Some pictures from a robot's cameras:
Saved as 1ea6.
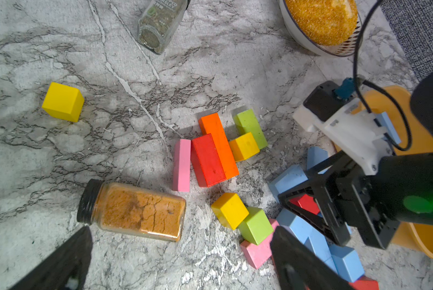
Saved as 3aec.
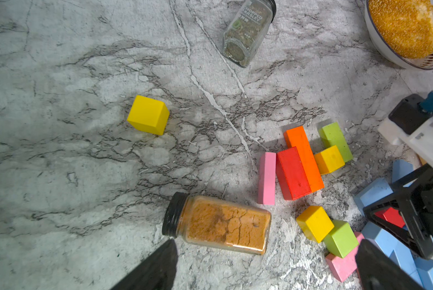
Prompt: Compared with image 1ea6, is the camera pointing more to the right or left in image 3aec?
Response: left

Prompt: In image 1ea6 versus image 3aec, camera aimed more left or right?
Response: right

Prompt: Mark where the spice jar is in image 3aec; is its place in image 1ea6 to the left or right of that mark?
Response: left

